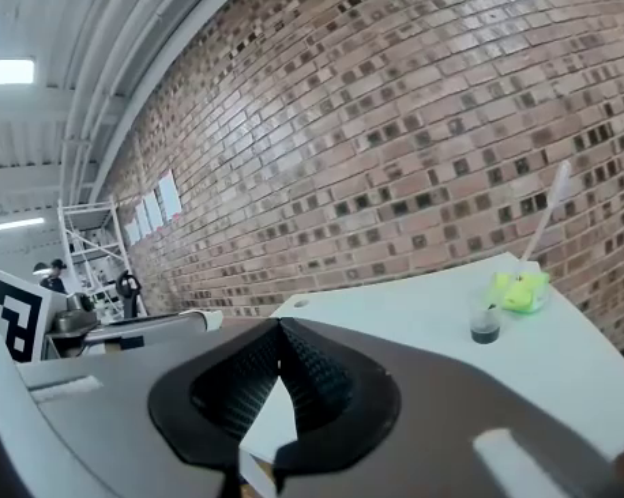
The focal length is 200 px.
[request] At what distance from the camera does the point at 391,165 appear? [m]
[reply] Somewhere near 0.606m.
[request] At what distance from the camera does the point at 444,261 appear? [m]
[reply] Somewhere near 0.623m.
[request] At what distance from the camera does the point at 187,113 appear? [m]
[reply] Somewhere near 0.884m.
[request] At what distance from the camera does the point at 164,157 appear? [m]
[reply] Somewhere near 1.050m.
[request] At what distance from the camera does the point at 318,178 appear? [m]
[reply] Somewhere near 0.711m.
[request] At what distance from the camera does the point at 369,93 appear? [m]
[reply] Somewhere near 0.557m.
